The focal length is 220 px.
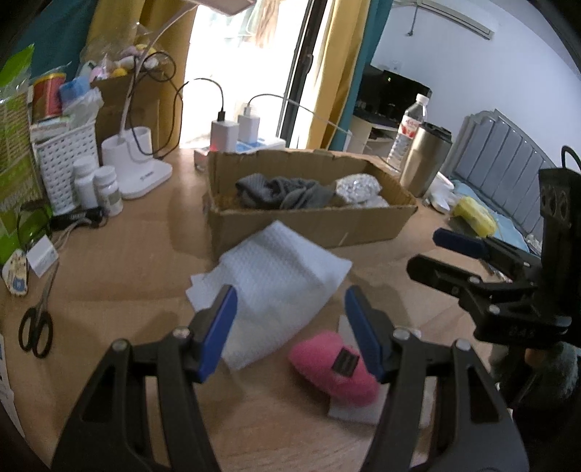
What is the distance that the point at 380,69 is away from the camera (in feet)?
4.869

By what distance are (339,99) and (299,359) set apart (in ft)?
3.675

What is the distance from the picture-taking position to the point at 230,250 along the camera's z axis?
0.678 feet

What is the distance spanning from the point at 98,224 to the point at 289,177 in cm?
27.3

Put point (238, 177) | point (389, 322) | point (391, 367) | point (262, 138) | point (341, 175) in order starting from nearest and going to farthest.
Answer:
point (391, 367)
point (389, 322)
point (238, 177)
point (341, 175)
point (262, 138)

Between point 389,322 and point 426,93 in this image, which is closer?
point 389,322

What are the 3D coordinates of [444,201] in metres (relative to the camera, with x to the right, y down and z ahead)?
(0.360, -0.076, 0.422)

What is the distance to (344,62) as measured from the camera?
75.9 cm

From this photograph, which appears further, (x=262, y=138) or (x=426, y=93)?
(x=426, y=93)

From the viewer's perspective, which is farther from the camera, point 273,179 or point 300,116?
point 300,116

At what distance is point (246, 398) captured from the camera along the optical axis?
0.130 m

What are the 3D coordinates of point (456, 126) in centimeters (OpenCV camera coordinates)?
(157.6, -101.0, 145.9)

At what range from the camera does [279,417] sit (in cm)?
12.3

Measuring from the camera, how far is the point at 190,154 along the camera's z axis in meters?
0.382

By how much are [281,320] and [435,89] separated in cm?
228.5

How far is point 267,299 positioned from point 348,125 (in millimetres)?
1190

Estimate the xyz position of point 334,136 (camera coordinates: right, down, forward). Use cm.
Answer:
(24.6, -52.9, 110.1)

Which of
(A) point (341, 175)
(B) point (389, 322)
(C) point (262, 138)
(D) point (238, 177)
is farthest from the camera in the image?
(C) point (262, 138)

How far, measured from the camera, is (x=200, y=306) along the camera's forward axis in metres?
0.175

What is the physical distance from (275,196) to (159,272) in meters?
0.142

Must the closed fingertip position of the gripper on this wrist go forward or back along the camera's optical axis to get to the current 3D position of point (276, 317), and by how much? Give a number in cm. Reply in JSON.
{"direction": "forward", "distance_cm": 4.2}

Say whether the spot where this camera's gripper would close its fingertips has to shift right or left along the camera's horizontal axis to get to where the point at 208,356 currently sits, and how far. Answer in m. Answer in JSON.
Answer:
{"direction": "left", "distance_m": 0.030}

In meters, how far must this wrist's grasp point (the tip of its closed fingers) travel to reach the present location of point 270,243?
0.070

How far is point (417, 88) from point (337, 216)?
1901 mm

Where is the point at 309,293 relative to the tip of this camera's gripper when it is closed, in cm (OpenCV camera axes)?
(1.9, 1.7, 6.0)

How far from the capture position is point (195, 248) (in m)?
0.225

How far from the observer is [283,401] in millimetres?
133
